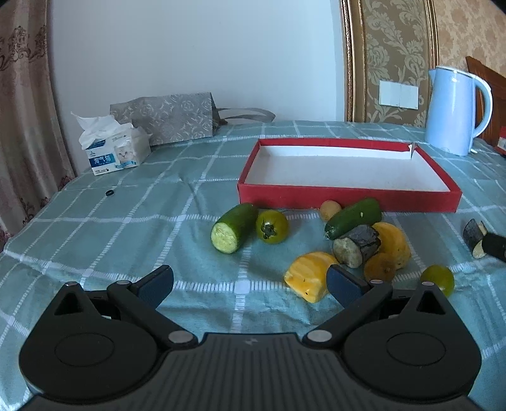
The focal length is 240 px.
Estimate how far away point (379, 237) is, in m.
0.198
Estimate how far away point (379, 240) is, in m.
0.194
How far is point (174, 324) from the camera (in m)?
0.066
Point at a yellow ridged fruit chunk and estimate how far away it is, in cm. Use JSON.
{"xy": [306, 274], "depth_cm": 18.0}
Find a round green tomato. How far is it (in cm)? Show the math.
Pixel: (271, 221)
Edges: (272, 209), (272, 243)
Span in the image = 243 - 209 = 34 px
Actual span ≈ 3.4 cm
Distance from the camera = focal length * actual span / span in the image = 240 * 3.4 / 34 = 24.0 cm
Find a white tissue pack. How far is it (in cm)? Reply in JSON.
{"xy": [113, 146], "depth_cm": 44.4}
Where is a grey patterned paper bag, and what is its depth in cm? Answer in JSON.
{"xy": [176, 117], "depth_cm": 55.3}
